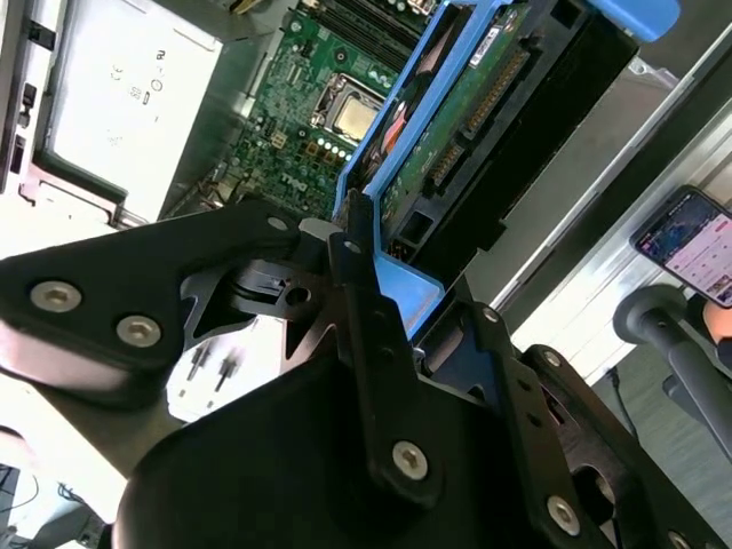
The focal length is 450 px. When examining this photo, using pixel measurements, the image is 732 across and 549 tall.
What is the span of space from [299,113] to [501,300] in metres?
0.241

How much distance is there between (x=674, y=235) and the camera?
461 millimetres

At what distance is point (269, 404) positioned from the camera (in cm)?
7.0

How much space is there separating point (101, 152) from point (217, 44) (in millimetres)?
105

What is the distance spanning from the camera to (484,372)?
4.00 inches

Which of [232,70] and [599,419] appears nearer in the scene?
[599,419]

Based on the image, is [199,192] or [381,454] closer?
[381,454]

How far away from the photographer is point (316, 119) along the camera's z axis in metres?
0.404

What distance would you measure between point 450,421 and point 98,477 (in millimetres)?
56

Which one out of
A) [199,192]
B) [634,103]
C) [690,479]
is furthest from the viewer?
[690,479]

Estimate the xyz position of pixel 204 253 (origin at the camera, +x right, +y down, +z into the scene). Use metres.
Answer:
(-0.031, -0.004, 0.088)

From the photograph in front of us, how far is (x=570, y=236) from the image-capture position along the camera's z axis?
0.960ft

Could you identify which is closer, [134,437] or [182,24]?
[134,437]

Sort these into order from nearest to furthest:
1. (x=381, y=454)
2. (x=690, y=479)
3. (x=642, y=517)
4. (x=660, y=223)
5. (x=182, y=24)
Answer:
(x=381, y=454), (x=642, y=517), (x=182, y=24), (x=660, y=223), (x=690, y=479)

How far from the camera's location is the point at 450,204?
13.3 centimetres

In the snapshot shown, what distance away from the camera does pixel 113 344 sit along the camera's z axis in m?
0.064

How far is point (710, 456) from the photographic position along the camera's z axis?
1924 millimetres

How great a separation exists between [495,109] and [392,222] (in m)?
0.044

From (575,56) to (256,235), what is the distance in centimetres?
9.1

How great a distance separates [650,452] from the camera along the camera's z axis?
1.903 metres

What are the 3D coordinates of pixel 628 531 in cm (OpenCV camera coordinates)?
(4.9, 4.8, 8.3)

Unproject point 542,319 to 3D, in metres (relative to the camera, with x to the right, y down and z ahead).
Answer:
(0.210, 0.056, 0.532)

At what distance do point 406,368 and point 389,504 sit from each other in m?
0.026
